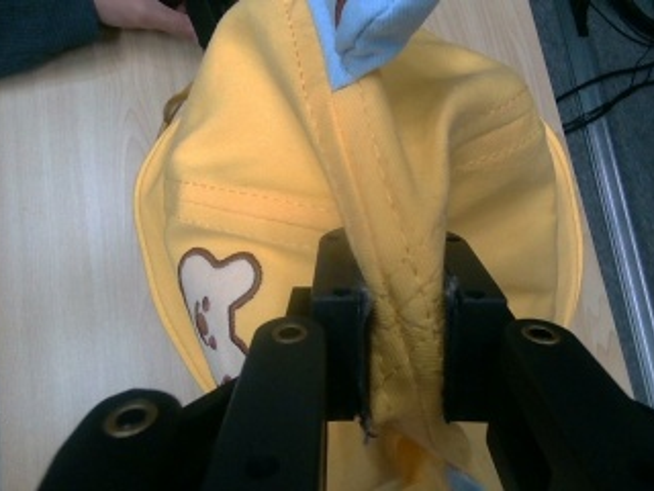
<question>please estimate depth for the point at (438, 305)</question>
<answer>85 mm</answer>
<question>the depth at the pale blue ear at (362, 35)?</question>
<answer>75 mm</answer>
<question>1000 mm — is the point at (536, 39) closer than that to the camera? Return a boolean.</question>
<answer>true</answer>
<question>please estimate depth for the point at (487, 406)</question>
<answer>81 mm</answer>
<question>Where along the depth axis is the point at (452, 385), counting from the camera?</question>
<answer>82 mm</answer>
